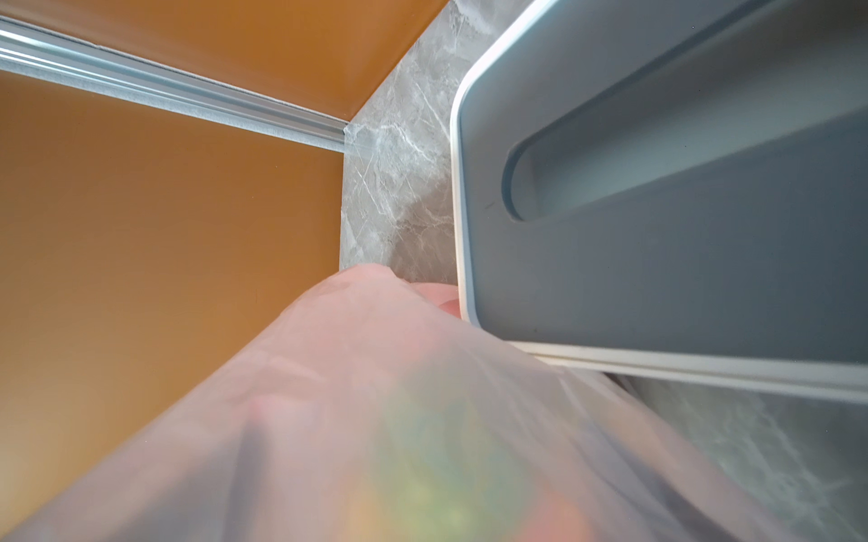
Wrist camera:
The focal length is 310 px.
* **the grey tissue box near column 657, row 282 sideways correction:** Right 61 mm.
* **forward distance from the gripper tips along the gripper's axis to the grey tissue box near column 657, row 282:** 5 mm.
